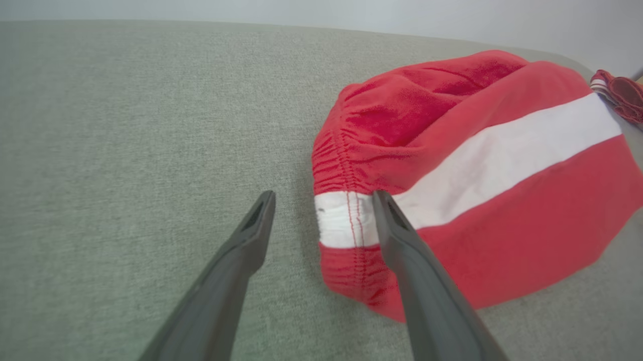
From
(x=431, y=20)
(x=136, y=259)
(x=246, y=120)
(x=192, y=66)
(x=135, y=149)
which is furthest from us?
(x=431, y=20)

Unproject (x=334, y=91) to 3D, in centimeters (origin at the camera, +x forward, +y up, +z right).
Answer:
(19.8, 6.6, 1.2)

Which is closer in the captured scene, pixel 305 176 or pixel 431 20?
pixel 305 176

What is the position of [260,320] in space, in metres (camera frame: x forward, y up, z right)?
(0.103, -0.063, -0.024)

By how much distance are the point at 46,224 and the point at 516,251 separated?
0.236 meters

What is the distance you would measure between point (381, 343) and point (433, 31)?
56.5cm

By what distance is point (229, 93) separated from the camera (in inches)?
6.95

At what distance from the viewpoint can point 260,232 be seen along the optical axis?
0.083 metres

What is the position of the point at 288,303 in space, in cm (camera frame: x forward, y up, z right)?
(10.8, -5.8, -1.4)

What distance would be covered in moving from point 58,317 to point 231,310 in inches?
3.43

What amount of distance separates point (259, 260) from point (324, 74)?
0.173 m

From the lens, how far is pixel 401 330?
0.363ft

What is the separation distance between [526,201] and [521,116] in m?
0.060

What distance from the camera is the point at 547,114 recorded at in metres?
0.166

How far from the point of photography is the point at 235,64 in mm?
200

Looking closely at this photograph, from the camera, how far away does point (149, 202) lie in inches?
4.78

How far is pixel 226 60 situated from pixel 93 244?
16.0 cm

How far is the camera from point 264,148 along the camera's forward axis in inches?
5.97

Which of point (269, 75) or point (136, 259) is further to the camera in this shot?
point (269, 75)

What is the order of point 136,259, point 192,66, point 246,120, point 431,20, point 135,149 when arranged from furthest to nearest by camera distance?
point 431,20
point 192,66
point 246,120
point 135,149
point 136,259

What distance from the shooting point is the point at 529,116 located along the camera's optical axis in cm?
16.2

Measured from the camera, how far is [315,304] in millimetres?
110
